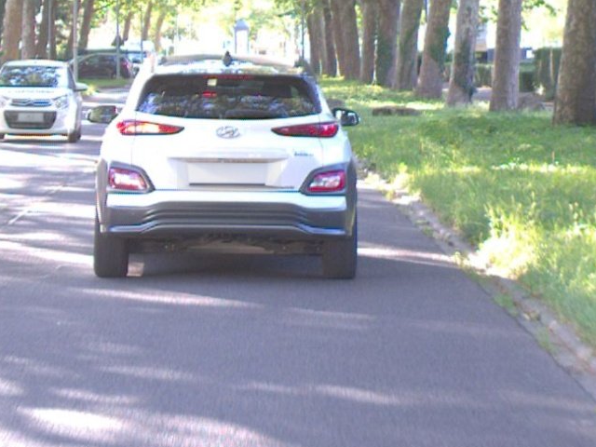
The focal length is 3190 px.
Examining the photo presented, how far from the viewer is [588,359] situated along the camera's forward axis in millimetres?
17006

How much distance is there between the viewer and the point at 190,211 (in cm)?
2089

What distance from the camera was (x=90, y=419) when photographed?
1392 centimetres

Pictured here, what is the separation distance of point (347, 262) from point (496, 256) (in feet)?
14.3

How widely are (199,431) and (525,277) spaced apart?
9.32m

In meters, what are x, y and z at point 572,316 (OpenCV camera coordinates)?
(1.64, 0.55, 19.15)

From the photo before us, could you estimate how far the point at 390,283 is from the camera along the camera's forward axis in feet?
72.4

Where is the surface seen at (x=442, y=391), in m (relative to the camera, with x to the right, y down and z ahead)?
(0.69, 0.80, 15.35)

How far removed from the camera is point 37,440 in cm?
1320

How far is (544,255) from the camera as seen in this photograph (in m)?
23.0

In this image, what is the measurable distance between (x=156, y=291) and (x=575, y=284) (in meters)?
3.04

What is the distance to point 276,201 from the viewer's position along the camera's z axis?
20.9 metres

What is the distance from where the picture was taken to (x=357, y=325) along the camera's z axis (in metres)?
18.9

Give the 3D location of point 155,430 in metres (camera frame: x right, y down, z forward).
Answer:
(-0.61, 0.88, 13.68)

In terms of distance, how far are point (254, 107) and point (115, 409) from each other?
690 centimetres

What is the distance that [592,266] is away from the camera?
21.1 m
